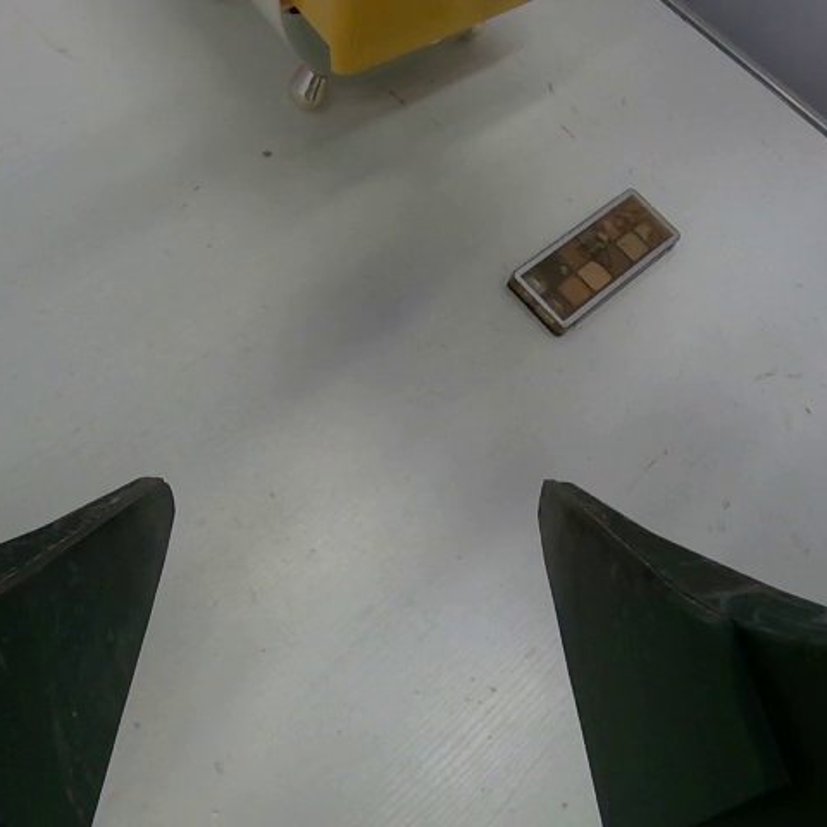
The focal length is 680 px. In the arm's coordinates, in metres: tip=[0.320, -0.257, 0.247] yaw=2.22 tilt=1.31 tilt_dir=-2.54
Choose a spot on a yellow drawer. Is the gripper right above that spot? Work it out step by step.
Yellow drawer: at (367, 33)
Going straight down, the gripper lands at: (297, 626)
Error right in the picture: about 0.014 m
Error up in the picture: about 0.285 m
Picture right, in the arm's axes = (cos(yaw), sin(yaw)) = (cos(2.22), sin(2.22)) = (-0.605, 0.797)
Picture up, in the arm's axes = (-sin(yaw), cos(yaw)) = (-0.797, -0.605)
Move = error right * picture right + error up * picture up = 0.014 * (-0.605, 0.797) + 0.285 * (-0.797, -0.605) = (-0.236, -0.161) m
Target = tip + move = (0.320, -0.257) + (-0.236, -0.161) = (0.084, -0.418) m
Distance to move = sqrt((-0.236)^2 + (-0.161)^2) = 0.286 m
Lined up (within 0.02 m)? 0.286 >= 0.02, so no
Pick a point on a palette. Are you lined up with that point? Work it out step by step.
Palette: at (609, 250)
Going straight down, the gripper lands at: (297, 626)
Error right in the picture: about 0.198 m
Error up in the picture: about 0.251 m
Picture right, in the arm's axes = (cos(yaw), sin(yaw)) = (cos(2.22), sin(2.22)) = (-0.605, 0.797)
Picture up, in the arm's axes = (-sin(yaw), cos(yaw)) = (-0.797, -0.605)
Move = error right * picture right + error up * picture up = 0.198 * (-0.605, 0.797) + 0.251 * (-0.797, -0.605) = (-0.320, 0.006) m
Target = tip + move = (0.320, -0.257) + (-0.320, 0.006) = (0.000, -0.251) m
Distance to move = sqrt((-0.320)^2 + 0.006^2) = 0.320 m
Lined up (within 0.02 m)? 0.320 >= 0.02, so no
